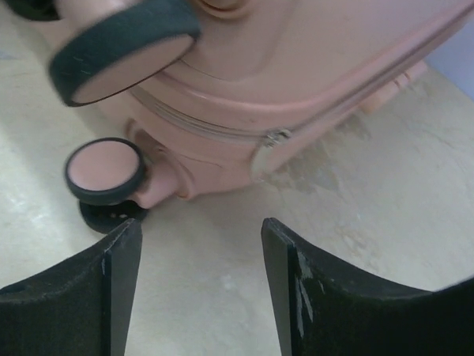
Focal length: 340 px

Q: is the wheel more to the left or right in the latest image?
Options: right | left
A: left
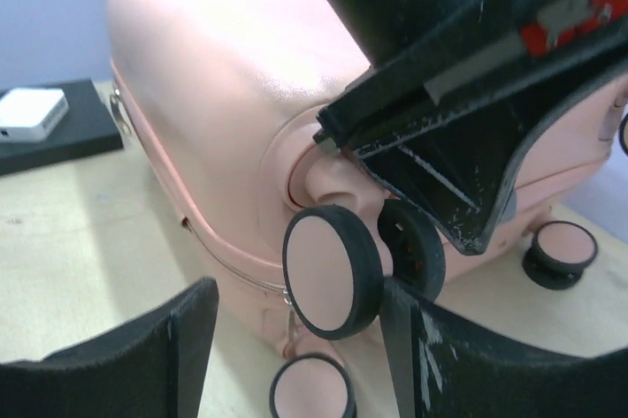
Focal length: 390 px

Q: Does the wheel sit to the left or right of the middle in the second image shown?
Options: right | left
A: right
